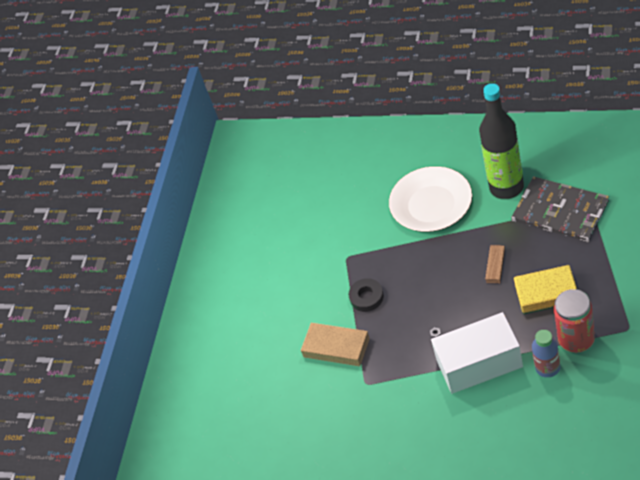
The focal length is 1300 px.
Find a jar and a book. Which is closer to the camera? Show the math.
Jar: pixel (574, 320), depth ≈ 244.1 cm
Book: pixel (560, 208), depth ≈ 273.5 cm
Comparison: 244.1 < 273.5
Closer to the camera: jar
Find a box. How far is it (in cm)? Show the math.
Position in the image: (477, 353)
Endpoints: (440, 366), (515, 338)
Span in pixels = √((515 - 440)² + (366 - 338)²) = 80 px
Actual span ≈ 15.3 cm
Depth = focal length × actual span / span in pixels = 1300 × 15.3 / 80 = 248.6 cm
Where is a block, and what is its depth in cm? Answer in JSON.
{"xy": [495, 264], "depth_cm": 267.8}
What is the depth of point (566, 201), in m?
2.74
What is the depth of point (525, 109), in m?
3.85
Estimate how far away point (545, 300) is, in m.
2.58
